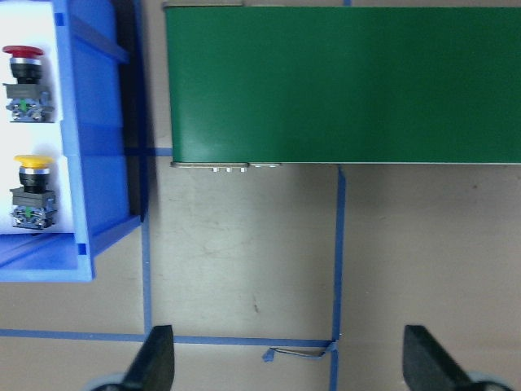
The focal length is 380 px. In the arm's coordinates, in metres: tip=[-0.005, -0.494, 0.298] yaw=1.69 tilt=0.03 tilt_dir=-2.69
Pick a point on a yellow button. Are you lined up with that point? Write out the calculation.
Yellow button: at (29, 160)
Going straight down, the gripper lands at: (277, 223)
Gap right in the picture ~ -0.266 m
Gap up in the picture ~ 0.080 m
Picture right, in the arm's axes = (cos(yaw), sin(yaw)) = (cos(1.69), sin(1.69)) = (-0.119, 0.993)
Picture up, in the arm's axes = (-sin(yaw), cos(yaw)) = (-0.993, -0.119)
Move = gap right * picture right + gap up * picture up = -0.266 * (-0.119, 0.993) + 0.080 * (-0.993, -0.119) = (-0.048, -0.274) m
Target = tip + move = (-0.005, -0.494) + (-0.048, -0.274) = (-0.053, -0.768) m
Distance to move = sqrt((-0.048)**2 + (-0.274)**2) = 0.278 m
Lined up (within 0.02 m)? 0.278 >= 0.02, so no
